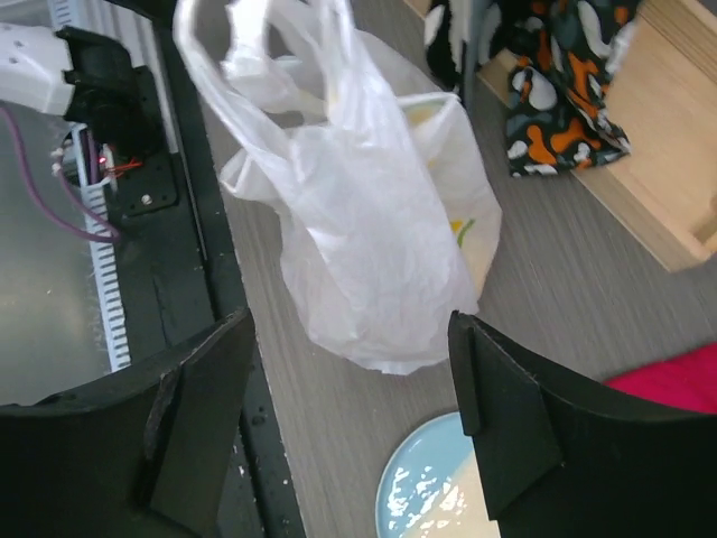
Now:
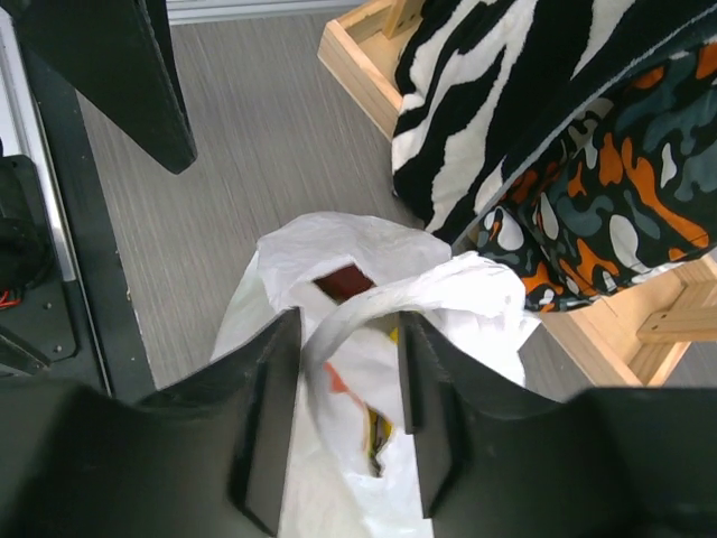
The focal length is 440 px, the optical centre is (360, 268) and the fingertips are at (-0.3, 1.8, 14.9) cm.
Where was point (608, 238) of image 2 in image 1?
[583, 34]
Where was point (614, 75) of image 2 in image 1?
out of view
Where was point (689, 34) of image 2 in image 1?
out of view
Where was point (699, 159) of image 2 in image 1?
out of view
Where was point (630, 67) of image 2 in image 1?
out of view
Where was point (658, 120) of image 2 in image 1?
out of view
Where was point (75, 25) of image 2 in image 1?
out of view
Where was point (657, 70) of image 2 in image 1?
out of view
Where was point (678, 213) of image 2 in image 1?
out of view
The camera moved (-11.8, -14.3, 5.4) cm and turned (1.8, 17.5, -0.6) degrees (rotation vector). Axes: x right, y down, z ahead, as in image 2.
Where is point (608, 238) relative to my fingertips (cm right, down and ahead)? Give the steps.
Match in image 1: (583, 34)
Lens distortion: small
Corrected for the turn = (583, 34) rotated by (-1.8, -17.5, 0.6) degrees = (433, 74)
Disparity in x = 433 - 608 = -175 px
Pixels from centre = 433 - 360 = 73 px
Depth = (focal length * move right - pixels from centre * move ahead) / disparity = (440 * (-11.8) - 73 * 5.4) / (-175) = (-5192 - 394.2) / (-175) = -5586.2 / (-175) = 31.9 cm
Right of the camera ~ 18.2 cm
Down from the camera ~ -2.2 cm
Offset = (right, down, depth) - fingertips = (18.2, -2.2, 31.9) - (-0.3, 1.8, 14.9) = (18.5, -4.0, 17.0) cm
Would the fingertips close on that exact spot? no
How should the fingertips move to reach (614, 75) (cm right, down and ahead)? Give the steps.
Match in image 1: out of view, so can't triangulate
Depth ~ 23.4 cm
Right of the camera ~ 13.7 cm
Down from the camera ~ -10.4 cm
Offset = (right, down, depth) - fingertips = (13.7, -10.4, 23.4) - (-0.3, 1.8, 14.9) = (14.0, -12.2, 8.5) cm
Would the fingertips close on that exact spot? no
